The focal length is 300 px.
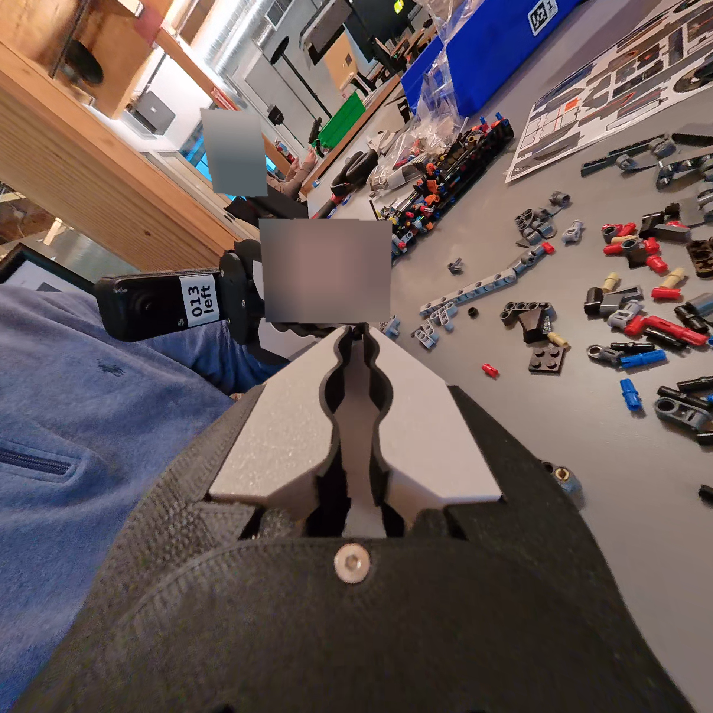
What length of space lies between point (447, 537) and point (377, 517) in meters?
0.162

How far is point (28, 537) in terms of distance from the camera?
0.679ft

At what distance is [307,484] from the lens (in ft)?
0.220

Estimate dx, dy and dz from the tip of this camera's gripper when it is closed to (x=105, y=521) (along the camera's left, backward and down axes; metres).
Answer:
(0.200, -0.085, 0.146)

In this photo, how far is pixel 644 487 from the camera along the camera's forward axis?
12.1 cm

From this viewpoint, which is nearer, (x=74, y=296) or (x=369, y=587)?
(x=369, y=587)

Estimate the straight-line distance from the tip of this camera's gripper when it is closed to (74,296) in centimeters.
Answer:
43.2

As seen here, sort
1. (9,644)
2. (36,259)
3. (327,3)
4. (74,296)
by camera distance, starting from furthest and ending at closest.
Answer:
(327,3)
(36,259)
(74,296)
(9,644)

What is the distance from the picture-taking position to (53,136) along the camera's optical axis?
1.815 feet

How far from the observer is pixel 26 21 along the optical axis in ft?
9.294

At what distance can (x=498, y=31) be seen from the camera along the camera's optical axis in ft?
1.431

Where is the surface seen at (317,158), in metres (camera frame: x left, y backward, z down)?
(0.268, -2.043, -1.353)

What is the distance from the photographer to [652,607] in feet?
0.341

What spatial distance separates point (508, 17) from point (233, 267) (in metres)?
0.562

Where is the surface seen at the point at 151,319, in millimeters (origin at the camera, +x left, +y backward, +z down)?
(144, -210, -26)

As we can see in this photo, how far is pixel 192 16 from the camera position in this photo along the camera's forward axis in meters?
4.317

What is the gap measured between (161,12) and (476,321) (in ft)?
18.711

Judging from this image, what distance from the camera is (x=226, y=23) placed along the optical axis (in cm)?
470.1

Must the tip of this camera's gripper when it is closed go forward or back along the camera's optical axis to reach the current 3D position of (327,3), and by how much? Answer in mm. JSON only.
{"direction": "forward", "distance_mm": 1268}

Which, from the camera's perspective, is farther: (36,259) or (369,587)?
(36,259)

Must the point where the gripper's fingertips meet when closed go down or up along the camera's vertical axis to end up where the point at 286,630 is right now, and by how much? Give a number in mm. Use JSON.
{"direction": "down", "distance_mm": 53}

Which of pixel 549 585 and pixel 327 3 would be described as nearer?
pixel 549 585

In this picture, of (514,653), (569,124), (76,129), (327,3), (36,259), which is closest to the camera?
(514,653)

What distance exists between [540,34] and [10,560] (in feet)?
2.757

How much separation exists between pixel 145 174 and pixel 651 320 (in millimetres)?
880

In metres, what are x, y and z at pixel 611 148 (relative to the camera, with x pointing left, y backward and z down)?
(-0.203, -0.238, -0.165)

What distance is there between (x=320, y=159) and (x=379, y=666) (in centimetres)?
243.0
